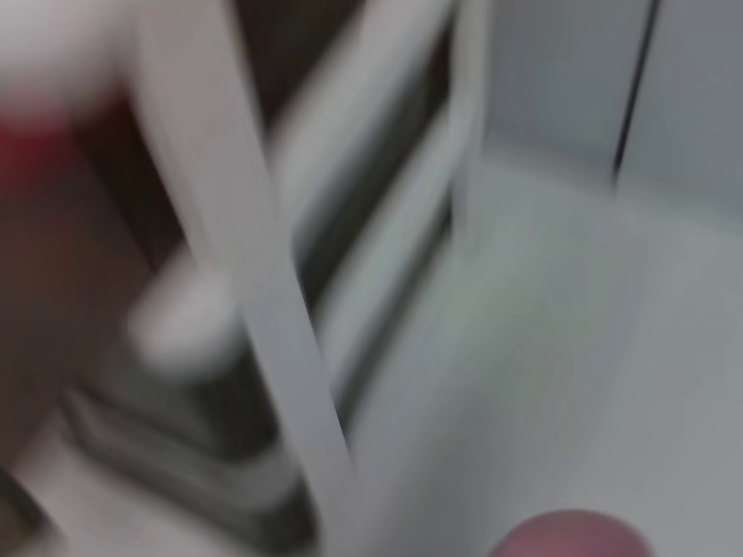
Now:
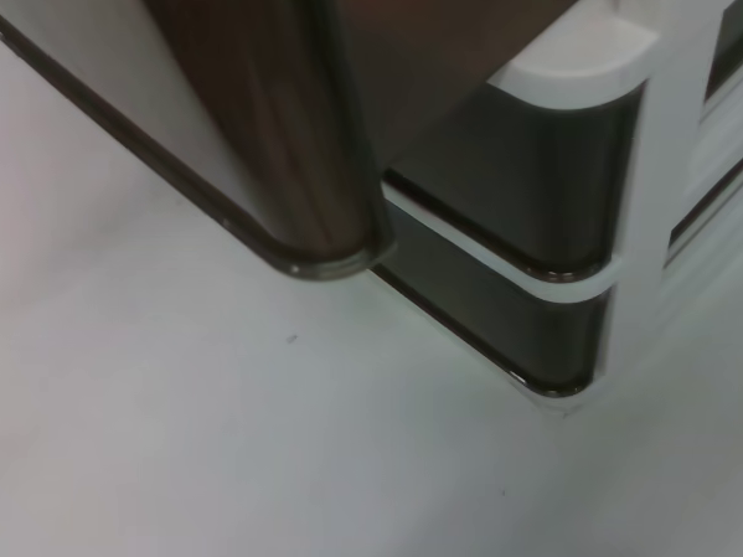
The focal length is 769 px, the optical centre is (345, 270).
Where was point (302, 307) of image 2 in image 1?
[50, 474]
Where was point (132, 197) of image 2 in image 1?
out of view
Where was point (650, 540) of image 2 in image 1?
out of view
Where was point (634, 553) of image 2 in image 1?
out of view
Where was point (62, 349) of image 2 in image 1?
out of view
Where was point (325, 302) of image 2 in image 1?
[73, 463]
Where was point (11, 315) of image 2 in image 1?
out of view
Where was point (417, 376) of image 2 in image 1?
[172, 514]
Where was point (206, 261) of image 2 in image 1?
out of view
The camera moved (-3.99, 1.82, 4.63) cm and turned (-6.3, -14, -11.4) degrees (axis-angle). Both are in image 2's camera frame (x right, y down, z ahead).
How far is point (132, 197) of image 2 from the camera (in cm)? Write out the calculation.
Same point in image 1: out of view, so can't triangulate
Depth ≈ 42.0 cm
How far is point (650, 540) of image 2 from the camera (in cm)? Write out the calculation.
Same point in image 1: out of view, so can't triangulate
Depth ≈ 31.7 cm
